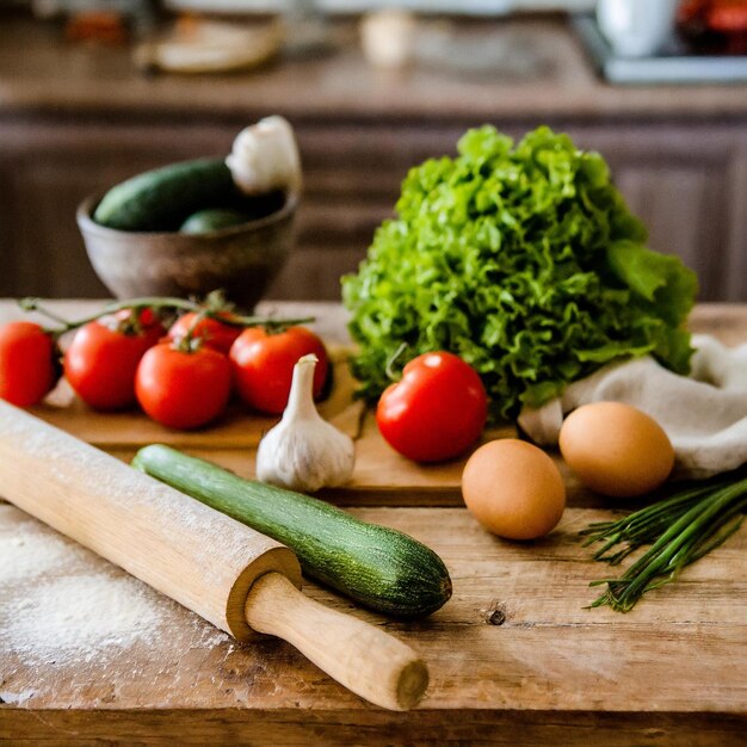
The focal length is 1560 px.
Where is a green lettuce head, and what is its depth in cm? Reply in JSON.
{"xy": [517, 272], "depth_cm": 90.0}
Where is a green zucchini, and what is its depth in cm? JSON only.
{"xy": [316, 535], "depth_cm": 77.3}
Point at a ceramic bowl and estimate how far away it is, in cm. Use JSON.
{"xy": [191, 255], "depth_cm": 99.6}
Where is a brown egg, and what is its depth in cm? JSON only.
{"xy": [616, 449], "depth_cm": 82.1}
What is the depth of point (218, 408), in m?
0.924
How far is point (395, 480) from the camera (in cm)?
86.7
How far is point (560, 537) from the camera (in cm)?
81.5
